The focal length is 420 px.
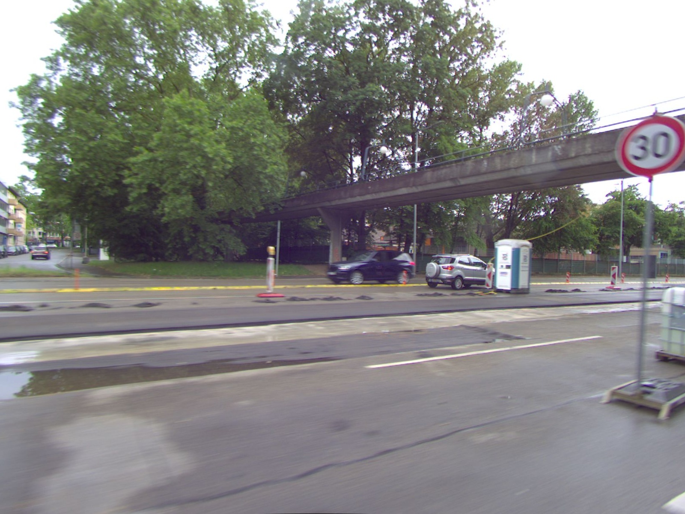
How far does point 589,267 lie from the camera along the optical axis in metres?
50.3

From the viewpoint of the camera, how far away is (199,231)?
1205 inches

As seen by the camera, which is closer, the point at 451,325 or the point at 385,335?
the point at 385,335

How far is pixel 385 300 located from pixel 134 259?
30220 mm

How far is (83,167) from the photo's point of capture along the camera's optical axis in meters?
26.9

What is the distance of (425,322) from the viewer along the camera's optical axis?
388 inches

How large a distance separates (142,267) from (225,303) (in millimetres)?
22272

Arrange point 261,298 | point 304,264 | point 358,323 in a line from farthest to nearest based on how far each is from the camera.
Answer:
point 304,264 → point 261,298 → point 358,323

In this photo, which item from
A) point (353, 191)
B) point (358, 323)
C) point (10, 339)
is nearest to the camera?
point (10, 339)

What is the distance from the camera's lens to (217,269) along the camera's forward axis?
28275mm

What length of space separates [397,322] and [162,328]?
16.4 ft

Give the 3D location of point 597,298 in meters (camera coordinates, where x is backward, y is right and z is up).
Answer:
(-16.99, 9.92, -1.56)

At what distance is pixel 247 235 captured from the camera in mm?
51664

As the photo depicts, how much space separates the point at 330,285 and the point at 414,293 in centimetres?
398

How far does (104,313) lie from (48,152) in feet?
73.8

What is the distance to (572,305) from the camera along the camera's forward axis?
14.7 metres

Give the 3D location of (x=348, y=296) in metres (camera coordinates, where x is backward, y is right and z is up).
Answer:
(-13.79, 0.17, -1.24)

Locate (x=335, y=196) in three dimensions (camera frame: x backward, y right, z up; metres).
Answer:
(-28.86, -0.54, 3.97)

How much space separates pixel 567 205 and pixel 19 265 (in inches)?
1736

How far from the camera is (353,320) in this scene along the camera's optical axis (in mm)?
9684

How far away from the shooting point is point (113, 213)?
1350 inches

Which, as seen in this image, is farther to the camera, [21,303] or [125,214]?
[125,214]
